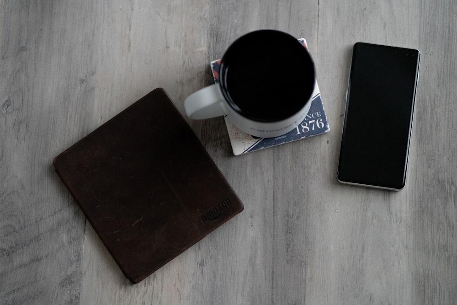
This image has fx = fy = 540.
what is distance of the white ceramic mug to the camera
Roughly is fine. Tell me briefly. In this image, the depth of the white ceramic mug is roughly 50 cm.
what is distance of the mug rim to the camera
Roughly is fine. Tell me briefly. In this image, the depth of the mug rim is roughly 49 cm.
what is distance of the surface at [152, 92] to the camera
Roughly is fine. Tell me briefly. In this image, the depth of the surface at [152, 92] is roughly 58 cm.
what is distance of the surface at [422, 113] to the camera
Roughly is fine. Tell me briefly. In this image, the depth of the surface at [422, 113] is roughly 59 cm.
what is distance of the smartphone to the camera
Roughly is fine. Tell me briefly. In this image, the depth of the smartphone is roughly 58 cm.
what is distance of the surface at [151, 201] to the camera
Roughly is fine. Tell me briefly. In this image, the depth of the surface at [151, 201] is roughly 57 cm.
